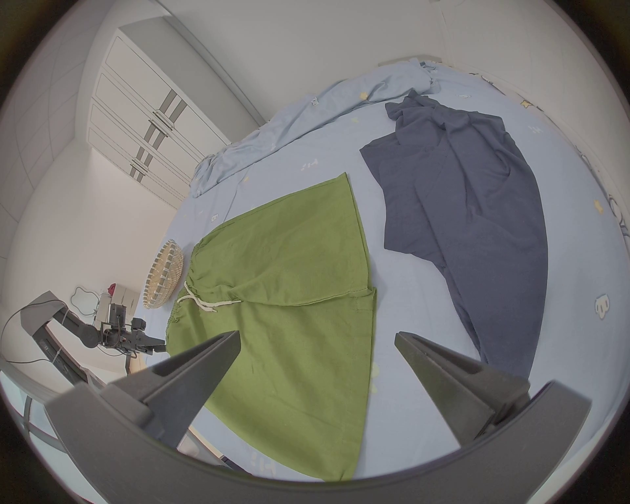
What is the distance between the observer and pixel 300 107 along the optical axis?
1.926 feet

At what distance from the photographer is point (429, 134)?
0.861ft

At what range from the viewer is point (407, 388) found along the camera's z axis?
138 millimetres

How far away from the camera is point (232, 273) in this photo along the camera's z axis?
11.95 inches

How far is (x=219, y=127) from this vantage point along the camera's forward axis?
3.281 ft

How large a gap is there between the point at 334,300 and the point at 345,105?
638mm

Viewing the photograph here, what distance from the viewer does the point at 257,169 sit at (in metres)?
0.59

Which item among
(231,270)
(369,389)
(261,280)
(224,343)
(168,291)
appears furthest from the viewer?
(168,291)

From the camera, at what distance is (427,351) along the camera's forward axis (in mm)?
60

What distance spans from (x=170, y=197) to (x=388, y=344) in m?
2.57

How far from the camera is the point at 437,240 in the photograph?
183mm

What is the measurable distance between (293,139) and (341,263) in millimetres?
556

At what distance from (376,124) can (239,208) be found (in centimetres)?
47.1

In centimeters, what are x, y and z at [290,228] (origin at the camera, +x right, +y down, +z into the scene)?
(-4.5, -4.5, 32.2)

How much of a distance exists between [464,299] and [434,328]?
4.5 cm

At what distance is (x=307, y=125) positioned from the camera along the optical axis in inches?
20.99

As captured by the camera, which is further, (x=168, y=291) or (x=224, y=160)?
(x=224, y=160)

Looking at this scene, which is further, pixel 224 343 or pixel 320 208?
pixel 320 208

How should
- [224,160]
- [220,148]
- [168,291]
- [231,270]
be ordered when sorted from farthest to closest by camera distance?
[220,148]
[224,160]
[168,291]
[231,270]

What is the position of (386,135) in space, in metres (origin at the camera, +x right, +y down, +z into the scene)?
(0.169, -0.273, 0.333)

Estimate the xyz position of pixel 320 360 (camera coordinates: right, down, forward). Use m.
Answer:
(0.008, 0.135, 0.193)

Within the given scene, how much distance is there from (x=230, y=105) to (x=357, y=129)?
140.7 cm

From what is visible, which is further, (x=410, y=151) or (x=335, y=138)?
(x=335, y=138)
